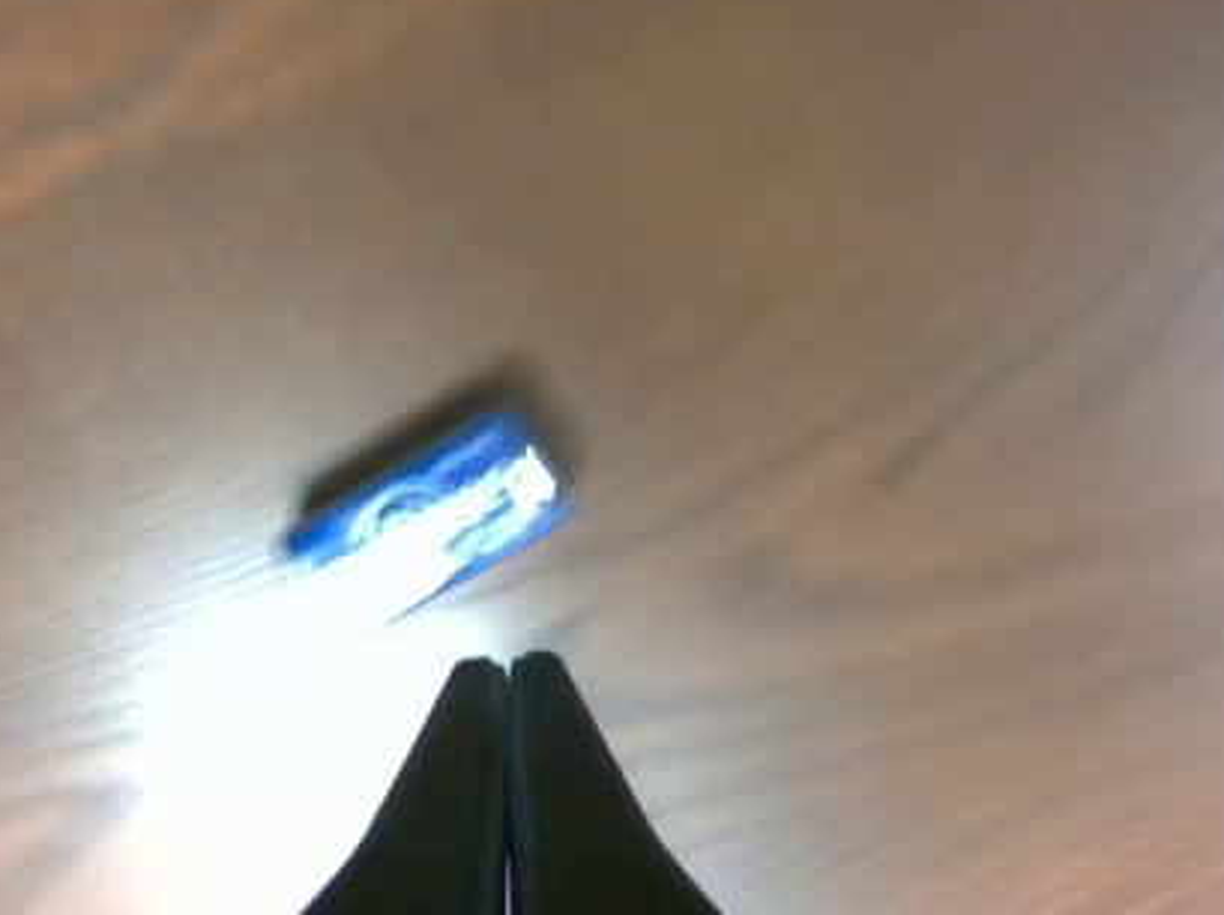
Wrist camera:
Operator: Can you estimate how wide the blue Oreo packet actually is?
Robot: 3.9 centimeters.
Operator: Determine the length of the blue Oreo packet.
Robot: 7.3 centimeters.
